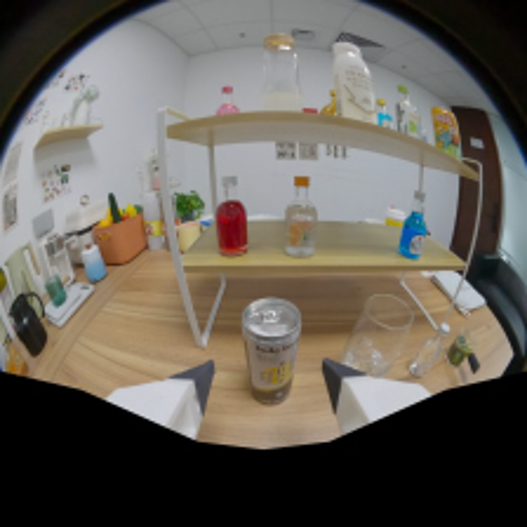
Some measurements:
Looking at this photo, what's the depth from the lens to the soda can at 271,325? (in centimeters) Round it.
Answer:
Somewhere near 17cm.
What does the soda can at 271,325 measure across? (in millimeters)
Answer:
Roughly 45mm.
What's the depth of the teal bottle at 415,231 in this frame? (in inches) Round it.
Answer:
Maybe 9in.
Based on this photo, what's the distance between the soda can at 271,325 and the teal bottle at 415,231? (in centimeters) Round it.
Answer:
23cm
